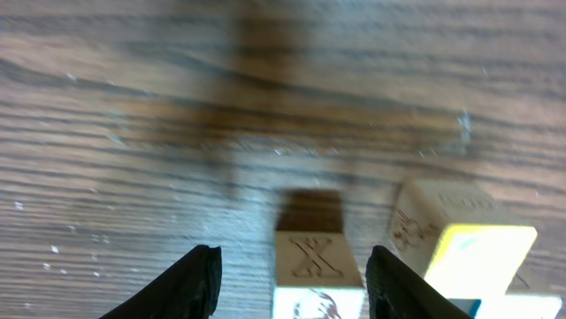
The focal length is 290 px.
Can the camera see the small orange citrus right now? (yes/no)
No.
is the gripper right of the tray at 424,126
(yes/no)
This photo doesn't show any tray.
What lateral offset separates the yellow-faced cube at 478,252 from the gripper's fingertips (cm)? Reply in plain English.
6.4 cm to the right.
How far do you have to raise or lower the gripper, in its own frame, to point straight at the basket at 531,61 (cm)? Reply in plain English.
I'd need a view that shows the basket, and this one doesn't.
